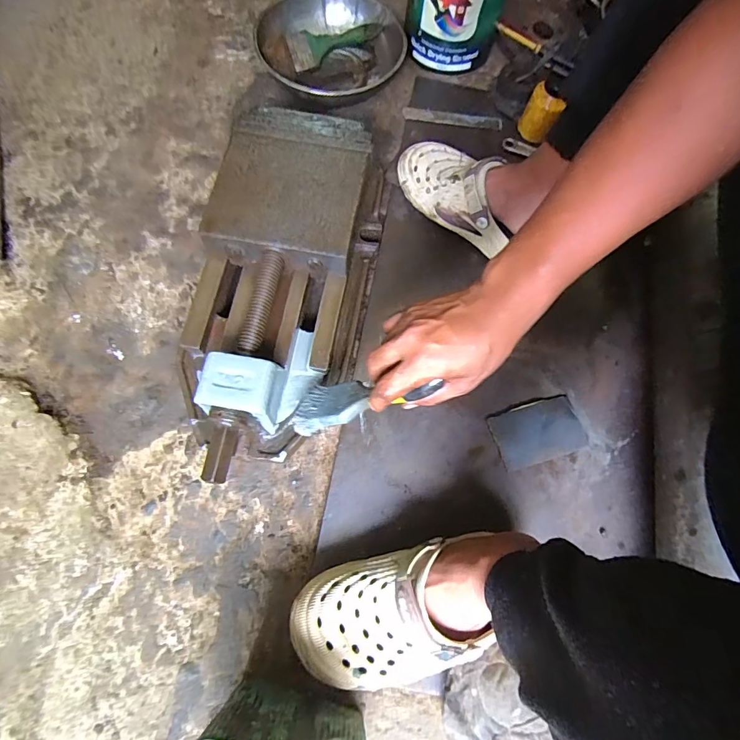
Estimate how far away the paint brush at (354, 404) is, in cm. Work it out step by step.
Opposite edges: (293, 429), (442, 380)
Actual size across the line of sight ≈ 15.2 cm
Size in the image = √((442 − 293)² + (429 − 380)²) = 157 px
Focal length ≈ 410 px
Distance = focal length × actual size / size in the image = 410 × 15.2 / 157 = 39.7 cm
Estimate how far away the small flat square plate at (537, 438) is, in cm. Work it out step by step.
Opposite edges: (496, 445), (578, 418)
Actual size across the line of sight ≈ 11.3 cm
Size in the image = √((578 − 496)² + (445 − 418)²) = 86 px
Distance = focal length × actual size / size in the image = 410 × 11.3 / 86 = 53.9 cm
